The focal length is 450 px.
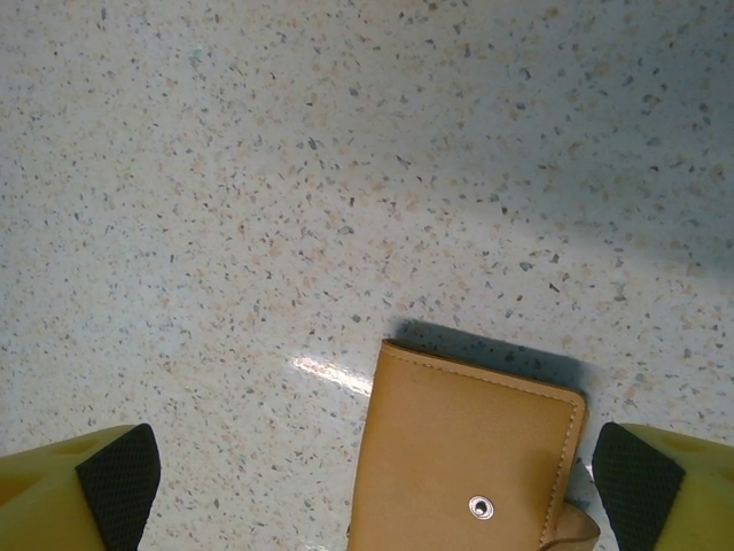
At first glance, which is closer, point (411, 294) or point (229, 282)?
point (411, 294)

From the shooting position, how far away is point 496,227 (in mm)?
161

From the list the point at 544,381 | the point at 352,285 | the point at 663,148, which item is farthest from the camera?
the point at 352,285

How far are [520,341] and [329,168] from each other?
0.330ft

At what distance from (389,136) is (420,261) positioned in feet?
0.16

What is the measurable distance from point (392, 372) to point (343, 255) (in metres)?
0.05

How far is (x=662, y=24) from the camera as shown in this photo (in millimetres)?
134

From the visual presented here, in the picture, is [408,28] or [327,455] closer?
[408,28]

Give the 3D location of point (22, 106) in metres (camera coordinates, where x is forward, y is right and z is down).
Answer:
(0.254, -0.198, -0.099)

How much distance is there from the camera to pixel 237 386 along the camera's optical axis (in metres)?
0.22

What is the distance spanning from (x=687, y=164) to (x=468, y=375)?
9.6 centimetres

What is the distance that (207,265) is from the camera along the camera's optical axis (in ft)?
0.71

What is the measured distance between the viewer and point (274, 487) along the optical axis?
221 mm

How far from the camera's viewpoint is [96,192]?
0.24 meters

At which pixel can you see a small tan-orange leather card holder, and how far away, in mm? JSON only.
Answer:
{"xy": [459, 448], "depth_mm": 165}

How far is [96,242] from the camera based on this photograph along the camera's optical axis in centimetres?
24.6

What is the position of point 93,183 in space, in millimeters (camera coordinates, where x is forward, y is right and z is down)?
(240, -148, -52)

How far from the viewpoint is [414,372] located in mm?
166
